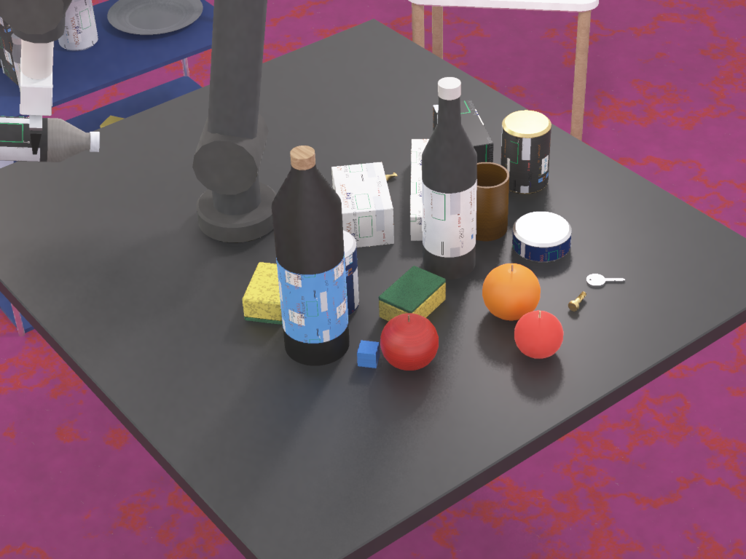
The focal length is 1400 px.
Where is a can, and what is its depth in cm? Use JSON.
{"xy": [541, 236], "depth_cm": 201.8}
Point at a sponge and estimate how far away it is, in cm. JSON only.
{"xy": [412, 294], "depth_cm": 192.2}
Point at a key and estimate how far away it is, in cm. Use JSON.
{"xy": [600, 280], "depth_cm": 198.6}
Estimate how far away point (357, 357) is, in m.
1.856
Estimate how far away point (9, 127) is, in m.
2.039
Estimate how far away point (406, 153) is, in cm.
226.0
